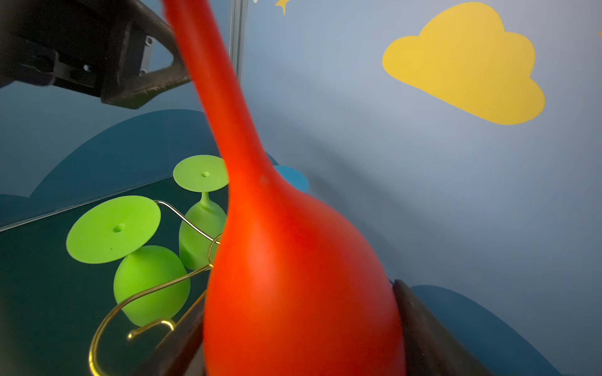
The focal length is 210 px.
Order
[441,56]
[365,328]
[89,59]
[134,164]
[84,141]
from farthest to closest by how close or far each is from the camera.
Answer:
[134,164] > [84,141] > [441,56] > [89,59] > [365,328]

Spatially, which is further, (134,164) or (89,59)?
(134,164)

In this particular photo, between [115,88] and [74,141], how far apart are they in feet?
2.063

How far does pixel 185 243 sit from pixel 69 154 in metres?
0.510

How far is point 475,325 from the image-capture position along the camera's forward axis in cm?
45.7

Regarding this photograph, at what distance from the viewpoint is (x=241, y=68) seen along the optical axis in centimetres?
72.6

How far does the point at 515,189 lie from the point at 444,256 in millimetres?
187

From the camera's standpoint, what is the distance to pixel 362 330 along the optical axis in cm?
6.0

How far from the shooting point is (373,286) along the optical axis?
67 millimetres

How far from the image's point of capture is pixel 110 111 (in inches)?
22.51

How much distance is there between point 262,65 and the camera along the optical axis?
65.6 cm

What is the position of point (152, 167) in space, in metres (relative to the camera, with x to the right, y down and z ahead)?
(-0.511, -0.016, 0.716)

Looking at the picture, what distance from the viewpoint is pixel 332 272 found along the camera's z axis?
0.060 meters

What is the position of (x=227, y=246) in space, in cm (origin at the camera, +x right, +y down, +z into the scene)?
(-2.3, 2.1, 6.5)

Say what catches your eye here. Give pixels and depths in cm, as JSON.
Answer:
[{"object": "bowl", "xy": [293, 276], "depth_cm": 5.7}]

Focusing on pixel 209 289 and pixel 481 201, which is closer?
pixel 209 289

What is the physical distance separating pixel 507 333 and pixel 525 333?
0.095 feet

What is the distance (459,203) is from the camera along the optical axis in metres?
0.410
